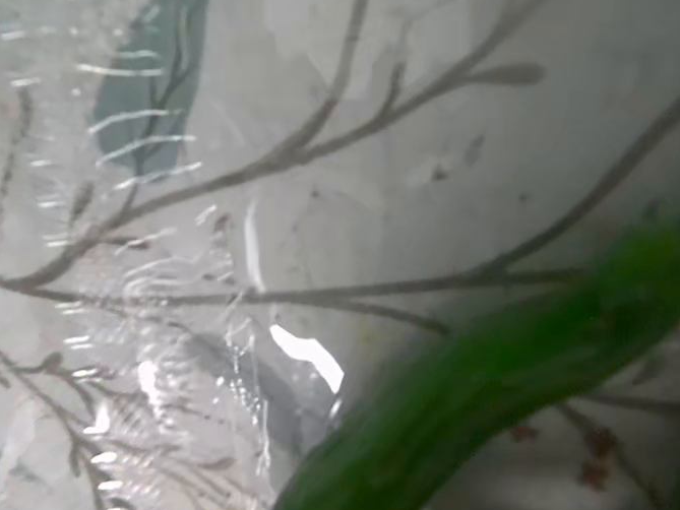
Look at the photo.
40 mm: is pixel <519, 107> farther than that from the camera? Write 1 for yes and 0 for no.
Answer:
1
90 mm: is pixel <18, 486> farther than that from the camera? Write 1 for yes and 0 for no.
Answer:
1
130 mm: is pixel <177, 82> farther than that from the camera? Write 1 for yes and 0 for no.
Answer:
0
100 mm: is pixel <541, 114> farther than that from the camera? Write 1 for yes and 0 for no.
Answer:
0
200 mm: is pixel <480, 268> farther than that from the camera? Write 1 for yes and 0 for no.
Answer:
0
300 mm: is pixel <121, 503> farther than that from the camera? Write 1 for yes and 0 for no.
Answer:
0
